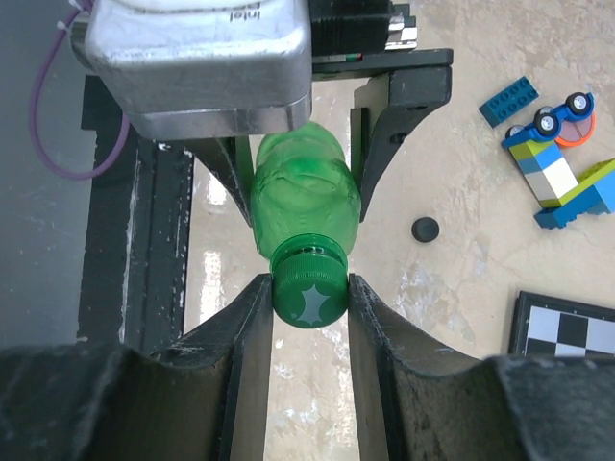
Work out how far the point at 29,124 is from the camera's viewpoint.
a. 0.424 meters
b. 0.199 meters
a

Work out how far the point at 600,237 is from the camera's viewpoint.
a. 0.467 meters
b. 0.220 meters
a

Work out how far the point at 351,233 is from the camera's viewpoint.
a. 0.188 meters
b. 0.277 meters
a

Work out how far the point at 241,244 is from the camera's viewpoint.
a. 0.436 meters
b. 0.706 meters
a

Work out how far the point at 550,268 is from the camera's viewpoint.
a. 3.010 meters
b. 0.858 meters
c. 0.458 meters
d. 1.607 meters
c

